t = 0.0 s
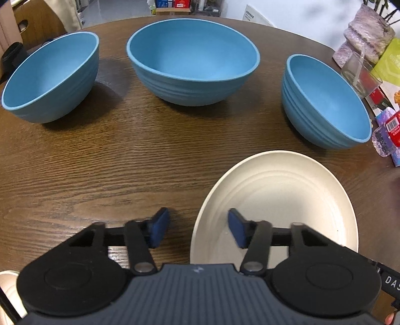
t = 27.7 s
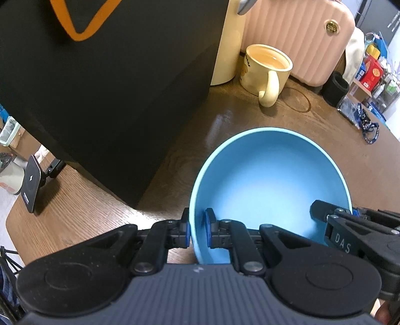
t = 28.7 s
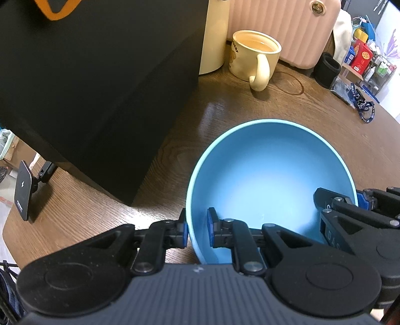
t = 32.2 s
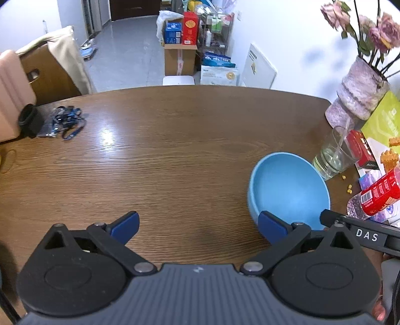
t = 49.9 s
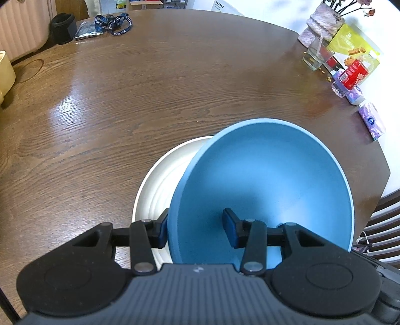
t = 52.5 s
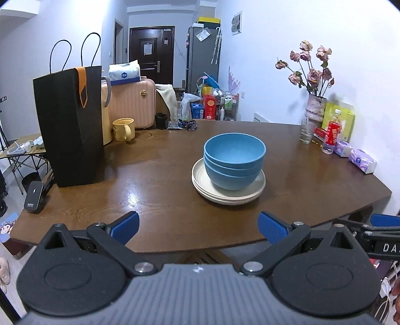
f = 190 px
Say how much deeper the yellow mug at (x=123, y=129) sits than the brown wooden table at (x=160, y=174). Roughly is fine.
~17cm
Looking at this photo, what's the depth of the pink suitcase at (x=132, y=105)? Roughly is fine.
~79cm
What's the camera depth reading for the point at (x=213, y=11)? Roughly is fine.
~297cm
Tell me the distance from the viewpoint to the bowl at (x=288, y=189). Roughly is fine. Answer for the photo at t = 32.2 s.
~32cm
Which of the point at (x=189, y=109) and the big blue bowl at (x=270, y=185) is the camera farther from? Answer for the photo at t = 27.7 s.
the point at (x=189, y=109)
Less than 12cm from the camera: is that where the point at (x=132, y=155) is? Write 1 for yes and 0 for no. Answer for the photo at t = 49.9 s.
0
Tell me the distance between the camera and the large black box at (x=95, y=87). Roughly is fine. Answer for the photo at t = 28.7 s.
~10cm
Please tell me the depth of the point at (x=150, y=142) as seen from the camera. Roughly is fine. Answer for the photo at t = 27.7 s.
~21cm
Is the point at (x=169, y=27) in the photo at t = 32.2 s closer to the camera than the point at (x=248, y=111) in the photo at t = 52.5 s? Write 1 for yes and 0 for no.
1
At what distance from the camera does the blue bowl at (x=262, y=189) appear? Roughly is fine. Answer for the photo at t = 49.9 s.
~17cm
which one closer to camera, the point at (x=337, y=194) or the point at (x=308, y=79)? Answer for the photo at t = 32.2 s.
the point at (x=337, y=194)
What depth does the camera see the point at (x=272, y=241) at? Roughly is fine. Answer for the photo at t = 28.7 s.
~8cm
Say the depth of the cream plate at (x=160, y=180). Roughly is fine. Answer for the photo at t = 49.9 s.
~20cm
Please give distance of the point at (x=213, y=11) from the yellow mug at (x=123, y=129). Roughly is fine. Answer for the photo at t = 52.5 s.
~394cm
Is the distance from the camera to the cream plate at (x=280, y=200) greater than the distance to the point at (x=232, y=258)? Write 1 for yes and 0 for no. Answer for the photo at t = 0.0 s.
1
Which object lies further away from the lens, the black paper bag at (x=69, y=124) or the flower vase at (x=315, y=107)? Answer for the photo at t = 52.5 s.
the flower vase
